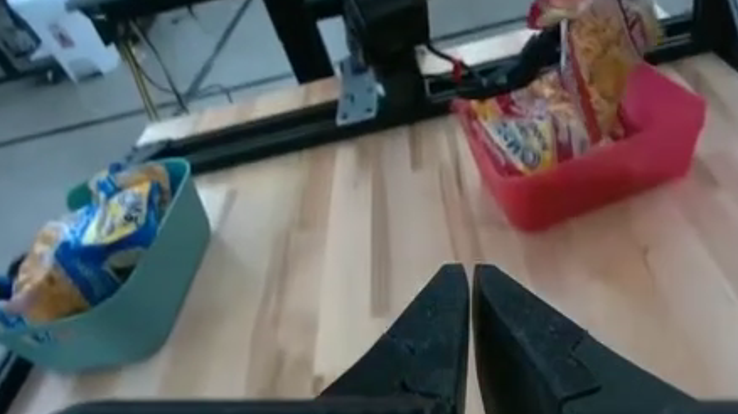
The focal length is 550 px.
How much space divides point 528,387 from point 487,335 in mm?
19

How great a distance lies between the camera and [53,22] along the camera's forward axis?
3583 mm

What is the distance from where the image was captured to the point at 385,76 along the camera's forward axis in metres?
0.639

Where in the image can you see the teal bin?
[159,288]

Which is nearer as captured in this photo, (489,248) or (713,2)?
(489,248)

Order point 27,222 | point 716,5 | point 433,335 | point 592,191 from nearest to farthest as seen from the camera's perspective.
point 433,335, point 592,191, point 716,5, point 27,222

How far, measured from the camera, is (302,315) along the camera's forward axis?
0.468 m

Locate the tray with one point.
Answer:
[668, 137]

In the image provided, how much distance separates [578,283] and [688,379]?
0.335 ft

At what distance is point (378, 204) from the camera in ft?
1.807

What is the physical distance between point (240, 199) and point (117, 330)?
0.218 m

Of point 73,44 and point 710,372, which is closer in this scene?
point 710,372

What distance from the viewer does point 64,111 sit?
351.6 centimetres

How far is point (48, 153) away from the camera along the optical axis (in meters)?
3.092

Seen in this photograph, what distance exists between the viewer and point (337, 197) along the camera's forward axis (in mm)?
578

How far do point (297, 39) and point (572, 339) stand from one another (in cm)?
102.2

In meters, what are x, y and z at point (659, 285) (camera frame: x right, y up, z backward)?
(0.212, -0.057, -0.380)

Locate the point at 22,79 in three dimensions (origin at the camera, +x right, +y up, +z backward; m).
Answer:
(-2.537, 0.940, -4.207)

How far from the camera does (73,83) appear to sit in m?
3.868
